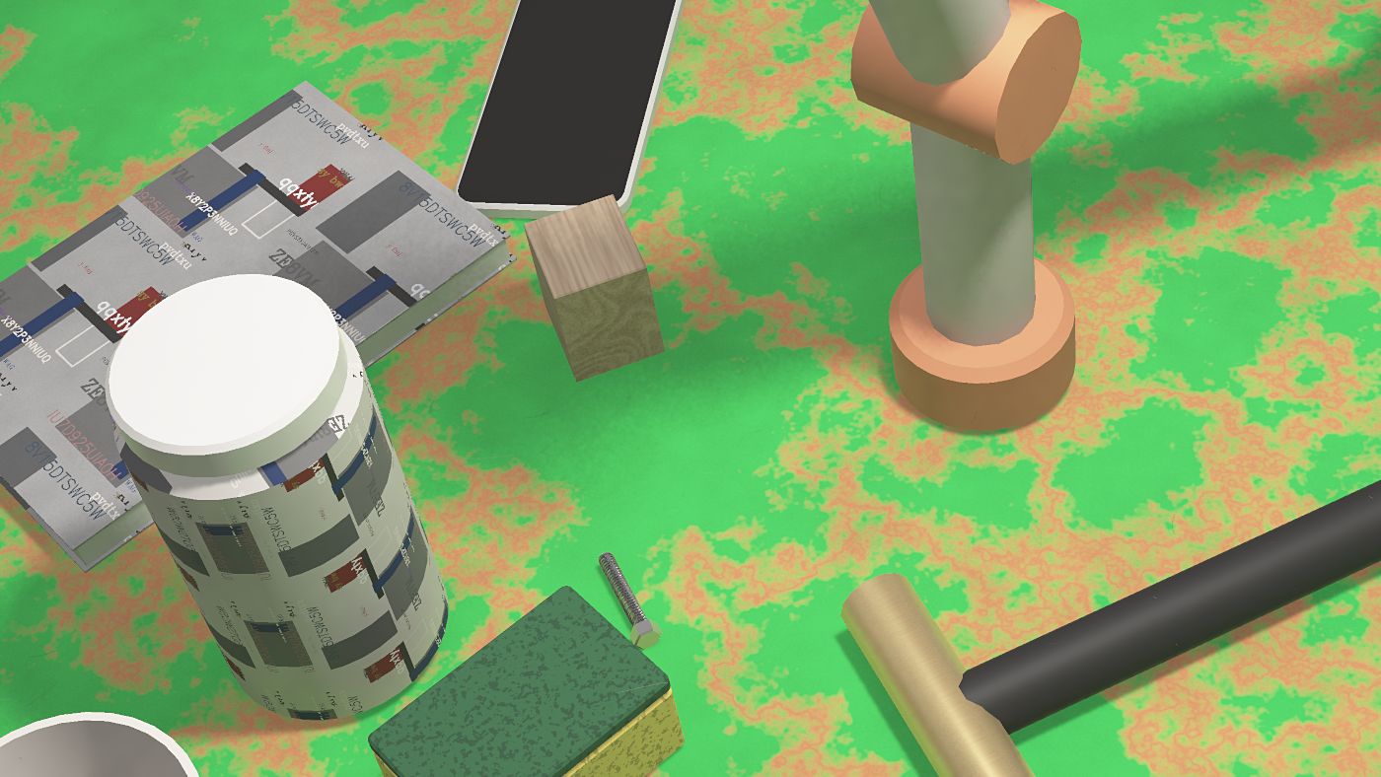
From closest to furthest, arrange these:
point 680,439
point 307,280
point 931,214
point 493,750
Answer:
point 493,750 → point 931,214 → point 680,439 → point 307,280

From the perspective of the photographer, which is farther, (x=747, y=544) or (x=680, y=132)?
(x=680, y=132)

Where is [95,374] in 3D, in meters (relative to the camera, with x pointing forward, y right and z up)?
(0.917, -0.237, 0.006)

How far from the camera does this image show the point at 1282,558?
772mm

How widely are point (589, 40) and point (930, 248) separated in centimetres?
26.5

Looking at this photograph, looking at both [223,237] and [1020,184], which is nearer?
[1020,184]

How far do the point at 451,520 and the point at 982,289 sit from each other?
0.216m

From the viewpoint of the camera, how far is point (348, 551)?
749 mm

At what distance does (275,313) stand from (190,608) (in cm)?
17.0

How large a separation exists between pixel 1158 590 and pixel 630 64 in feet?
1.187

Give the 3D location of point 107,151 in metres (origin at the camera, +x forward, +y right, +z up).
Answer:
(1.027, -0.260, 0.106)

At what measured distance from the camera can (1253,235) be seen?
902 mm

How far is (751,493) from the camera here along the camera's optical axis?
0.852 meters

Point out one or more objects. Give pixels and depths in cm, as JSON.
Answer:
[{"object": "bolt", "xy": [640, 624], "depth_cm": 80.9}, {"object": "book", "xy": [204, 224], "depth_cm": 96.5}]

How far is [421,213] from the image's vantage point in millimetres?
952

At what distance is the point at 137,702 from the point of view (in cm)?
82.9

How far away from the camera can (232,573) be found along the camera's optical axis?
0.741 meters

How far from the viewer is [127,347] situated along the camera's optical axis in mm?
730
